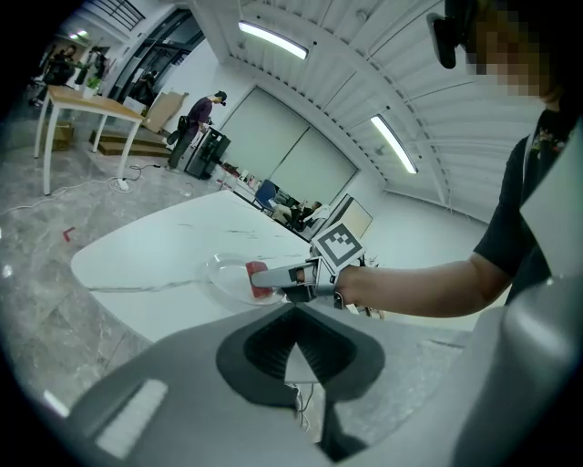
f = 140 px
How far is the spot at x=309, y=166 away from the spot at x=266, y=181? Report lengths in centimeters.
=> The distance is about 154.1 cm.
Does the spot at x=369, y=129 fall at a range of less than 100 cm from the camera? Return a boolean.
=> false
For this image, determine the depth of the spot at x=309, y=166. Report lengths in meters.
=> About 3.531 m from the camera.
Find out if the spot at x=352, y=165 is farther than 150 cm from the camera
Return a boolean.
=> true
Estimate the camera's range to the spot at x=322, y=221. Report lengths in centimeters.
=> The depth is 393.3 cm.
